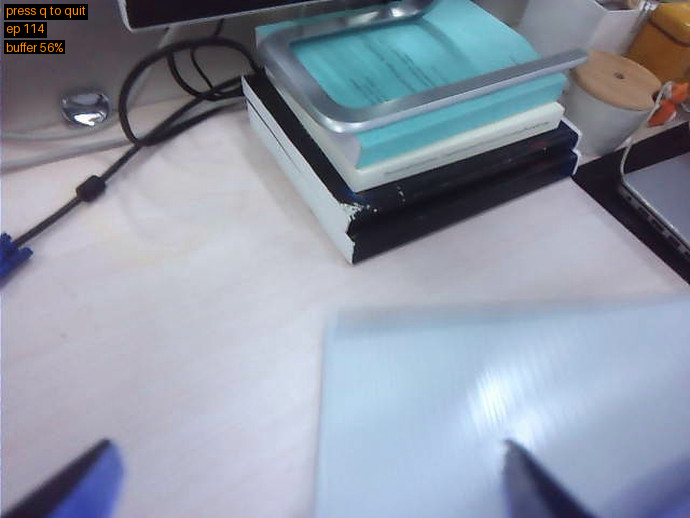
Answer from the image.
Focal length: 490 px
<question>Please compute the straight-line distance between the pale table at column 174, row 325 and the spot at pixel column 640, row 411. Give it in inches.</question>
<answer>14.3 inches</answer>
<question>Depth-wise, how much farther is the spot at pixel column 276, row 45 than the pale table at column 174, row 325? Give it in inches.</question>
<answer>2.5 inches</answer>
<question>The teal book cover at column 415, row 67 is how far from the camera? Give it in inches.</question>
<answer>17.9 inches</answer>
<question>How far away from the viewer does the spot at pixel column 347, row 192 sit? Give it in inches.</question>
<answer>16.2 inches</answer>
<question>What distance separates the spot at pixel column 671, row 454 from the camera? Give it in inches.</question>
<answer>14.3 inches</answer>
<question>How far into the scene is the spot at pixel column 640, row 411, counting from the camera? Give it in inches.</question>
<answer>15.0 inches</answer>
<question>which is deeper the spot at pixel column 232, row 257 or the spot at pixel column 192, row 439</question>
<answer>the spot at pixel column 232, row 257</answer>
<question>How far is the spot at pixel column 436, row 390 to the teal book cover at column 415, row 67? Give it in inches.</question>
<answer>11.4 inches</answer>
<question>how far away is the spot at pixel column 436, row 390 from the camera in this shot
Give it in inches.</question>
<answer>14.4 inches</answer>
